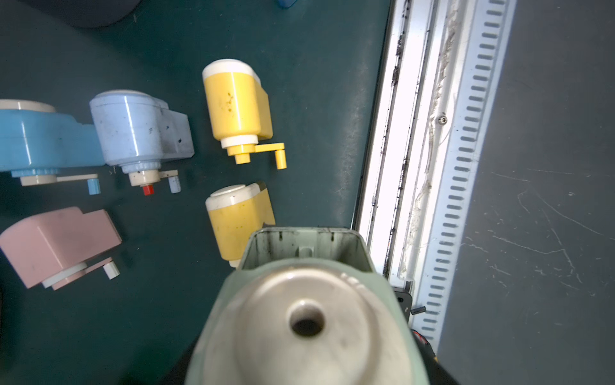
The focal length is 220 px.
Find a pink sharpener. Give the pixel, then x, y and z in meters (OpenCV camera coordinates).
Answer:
[57, 243], at (-0.261, 0.058, 0.228)

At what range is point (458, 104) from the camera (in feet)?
0.83

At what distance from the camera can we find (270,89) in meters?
0.27

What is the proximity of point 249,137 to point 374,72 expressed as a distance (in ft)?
0.56

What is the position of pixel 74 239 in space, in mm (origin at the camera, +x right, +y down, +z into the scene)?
(-259, 57, 243)

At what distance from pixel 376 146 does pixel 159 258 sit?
32.3cm

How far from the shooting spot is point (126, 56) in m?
0.27

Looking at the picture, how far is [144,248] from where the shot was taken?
29.8cm

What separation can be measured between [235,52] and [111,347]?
1.407 ft

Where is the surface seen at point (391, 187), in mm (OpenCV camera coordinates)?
(110, 1, 271)

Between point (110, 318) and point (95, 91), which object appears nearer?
point (95, 91)

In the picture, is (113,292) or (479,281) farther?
(113,292)

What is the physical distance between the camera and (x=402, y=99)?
0.851 ft

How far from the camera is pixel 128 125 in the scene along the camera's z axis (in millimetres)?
196

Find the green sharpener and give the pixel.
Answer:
(307, 317)

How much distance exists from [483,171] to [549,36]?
0.501 feet

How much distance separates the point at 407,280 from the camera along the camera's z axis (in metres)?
0.28

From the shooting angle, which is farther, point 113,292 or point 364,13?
point 113,292

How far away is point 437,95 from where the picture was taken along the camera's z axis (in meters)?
0.25
